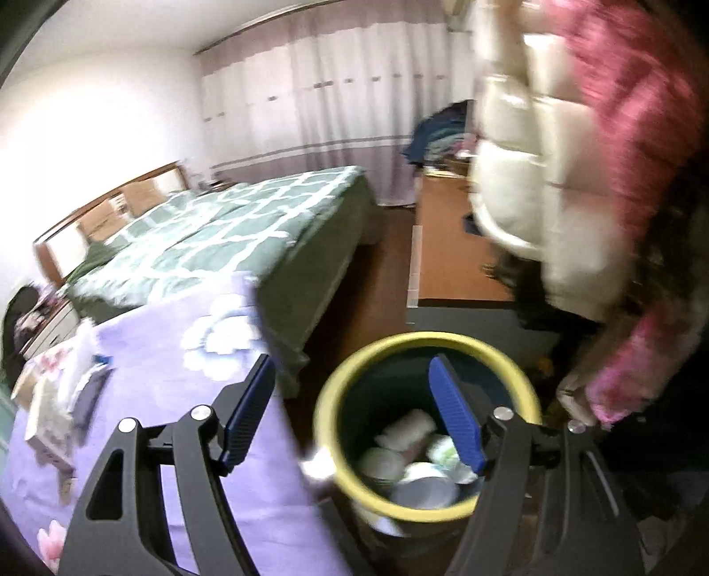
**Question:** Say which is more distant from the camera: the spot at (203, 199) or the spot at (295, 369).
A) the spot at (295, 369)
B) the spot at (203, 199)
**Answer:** B

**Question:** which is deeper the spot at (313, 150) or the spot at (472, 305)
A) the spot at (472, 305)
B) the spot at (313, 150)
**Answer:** B

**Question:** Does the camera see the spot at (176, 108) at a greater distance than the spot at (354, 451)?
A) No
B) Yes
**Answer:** B

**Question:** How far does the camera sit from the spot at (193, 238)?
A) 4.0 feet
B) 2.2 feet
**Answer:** A

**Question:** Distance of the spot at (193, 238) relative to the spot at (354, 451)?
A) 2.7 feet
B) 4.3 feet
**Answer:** B

